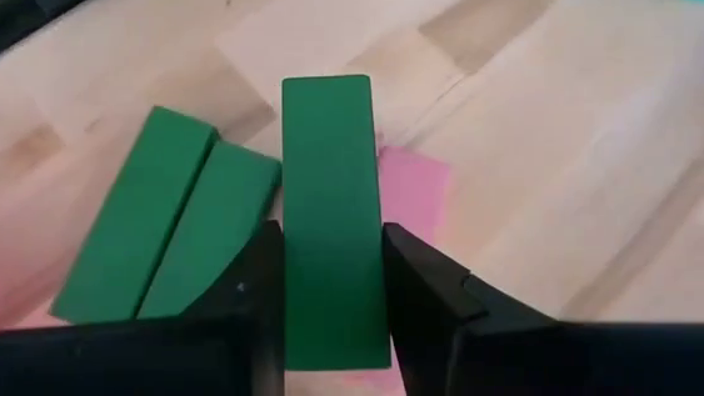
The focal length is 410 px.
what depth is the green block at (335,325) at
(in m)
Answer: 0.089
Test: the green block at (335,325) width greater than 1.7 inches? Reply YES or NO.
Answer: NO
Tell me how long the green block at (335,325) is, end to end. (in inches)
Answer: 2.8
